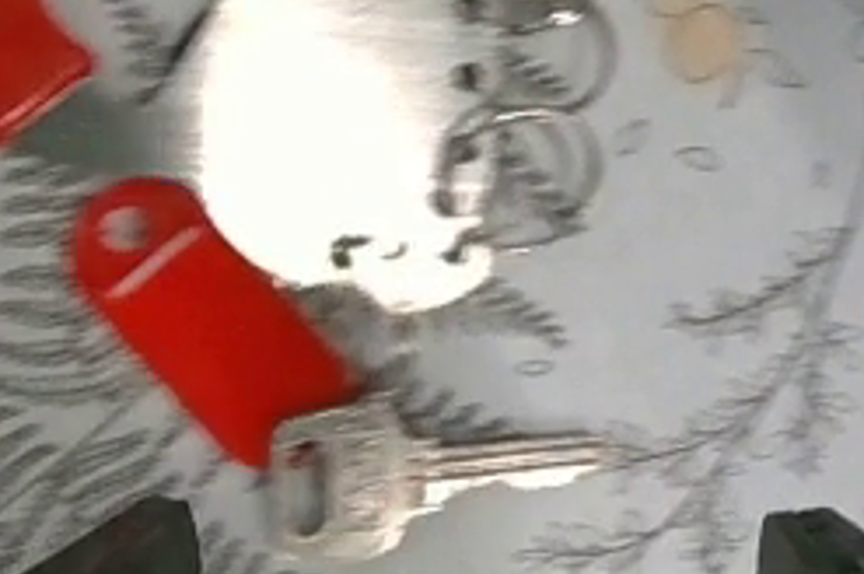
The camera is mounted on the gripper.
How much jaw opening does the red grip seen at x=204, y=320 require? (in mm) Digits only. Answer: 20
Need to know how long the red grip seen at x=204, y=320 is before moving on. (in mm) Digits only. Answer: 42
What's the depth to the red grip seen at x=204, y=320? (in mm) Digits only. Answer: 195
